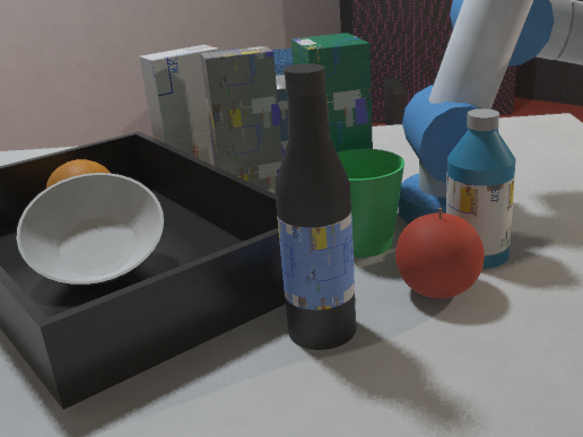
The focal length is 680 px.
The box seen at column 244, row 113 has a depth from the camera of 33.7 inches.
In the depth comparison of the bottle seen at column 314, row 219 and the cup seen at column 373, row 198, the closer one is the bottle.
The cup seen at column 373, row 198 lies at a distance from the box seen at column 244, row 113 of about 9.9 inches.
The picture puts point column 163, row 130 at a depth of 34.4 inches.
The camera sees point column 79, row 279 at a depth of 27.7 inches.
Checking point column 297, row 318 against point column 415, row 195, the farther from the camera turns out to be point column 415, row 195.
